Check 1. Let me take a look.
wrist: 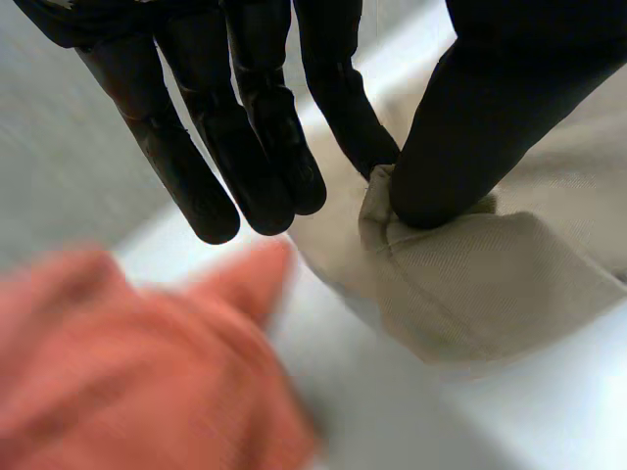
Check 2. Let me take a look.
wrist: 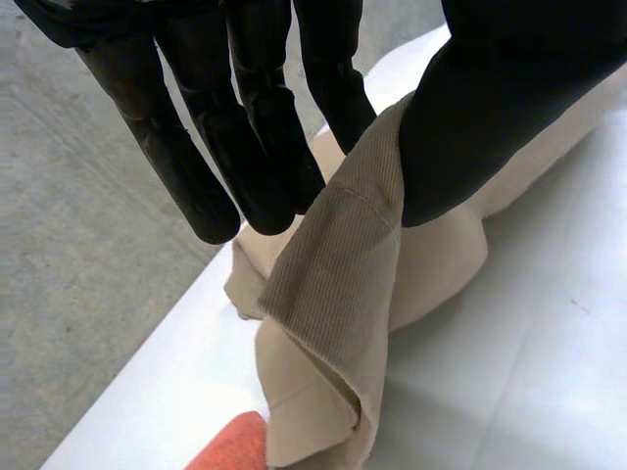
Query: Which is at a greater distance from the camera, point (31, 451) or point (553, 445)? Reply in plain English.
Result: Point (31, 451), I'd say.
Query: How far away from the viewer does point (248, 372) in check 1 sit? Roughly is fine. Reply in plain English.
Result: Looks like 0.24 m.
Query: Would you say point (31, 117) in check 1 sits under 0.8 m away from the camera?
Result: Yes.
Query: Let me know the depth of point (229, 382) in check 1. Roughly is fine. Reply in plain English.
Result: 0.23 m, roughly.
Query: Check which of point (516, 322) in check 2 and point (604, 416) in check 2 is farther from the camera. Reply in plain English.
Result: Point (516, 322) in check 2 is farther.
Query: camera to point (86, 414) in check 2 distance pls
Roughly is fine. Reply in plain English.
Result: About 0.55 m.
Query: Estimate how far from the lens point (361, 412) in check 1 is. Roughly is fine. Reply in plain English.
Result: Maybe 0.22 m.
